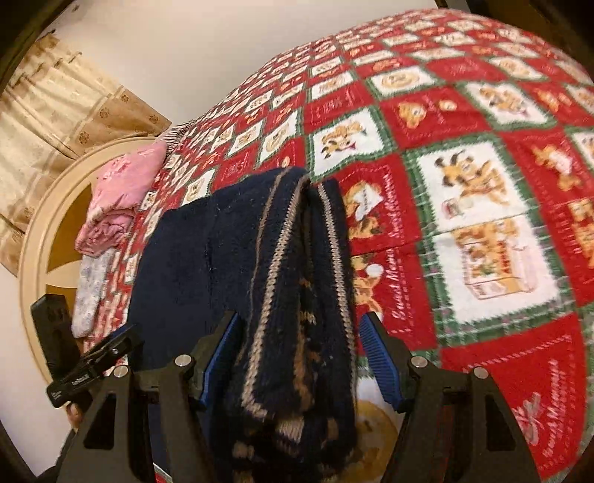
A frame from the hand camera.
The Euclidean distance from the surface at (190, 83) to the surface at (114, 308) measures 1.730 meters.
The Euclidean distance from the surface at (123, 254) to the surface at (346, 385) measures 0.788 meters.
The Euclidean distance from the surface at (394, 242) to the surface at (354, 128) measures 0.140 meters.
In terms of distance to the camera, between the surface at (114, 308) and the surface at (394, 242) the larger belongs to the surface at (114, 308).
